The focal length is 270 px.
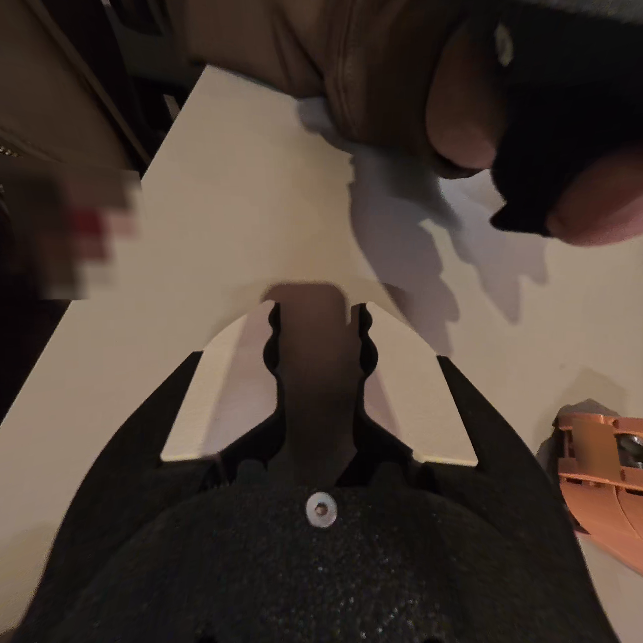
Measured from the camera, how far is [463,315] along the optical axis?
156 mm

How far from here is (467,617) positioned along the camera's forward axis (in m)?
0.039

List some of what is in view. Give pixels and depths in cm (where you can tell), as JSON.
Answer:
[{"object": "pale table", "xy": [208, 208], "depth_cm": 16.9}, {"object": "brown-orange lego build", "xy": [605, 487]}]

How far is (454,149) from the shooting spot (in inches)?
4.41

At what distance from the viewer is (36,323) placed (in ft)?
0.493

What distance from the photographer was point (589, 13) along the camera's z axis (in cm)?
3.2

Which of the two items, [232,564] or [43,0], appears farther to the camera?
[43,0]

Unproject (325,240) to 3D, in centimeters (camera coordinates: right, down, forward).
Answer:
(0.2, -5.0, 16.5)

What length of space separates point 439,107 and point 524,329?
123mm

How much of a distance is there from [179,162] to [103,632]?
0.211m

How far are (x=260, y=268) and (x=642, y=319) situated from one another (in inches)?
8.80

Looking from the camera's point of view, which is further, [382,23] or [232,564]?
[382,23]

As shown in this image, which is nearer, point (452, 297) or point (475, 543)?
point (475, 543)

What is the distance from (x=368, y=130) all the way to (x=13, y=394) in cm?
24.6

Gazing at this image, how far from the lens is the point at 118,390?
144mm

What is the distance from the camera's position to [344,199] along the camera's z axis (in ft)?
0.562

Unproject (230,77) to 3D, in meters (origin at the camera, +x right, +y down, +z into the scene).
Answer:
(-0.064, -0.173, 0.191)

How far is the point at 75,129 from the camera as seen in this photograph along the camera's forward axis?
0.504ft
